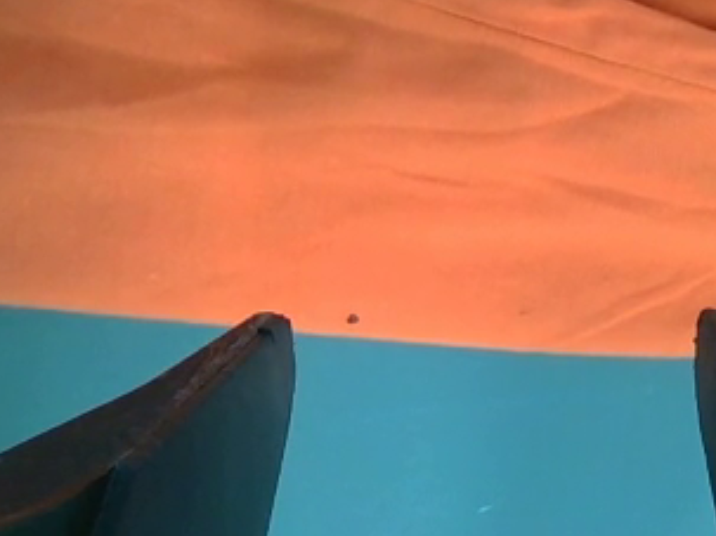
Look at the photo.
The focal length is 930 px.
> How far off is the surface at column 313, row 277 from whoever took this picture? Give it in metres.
0.235 m
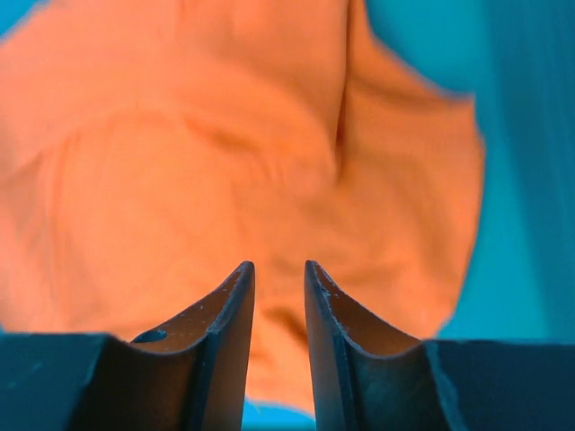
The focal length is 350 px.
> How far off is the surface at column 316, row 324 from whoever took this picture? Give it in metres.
0.095 m
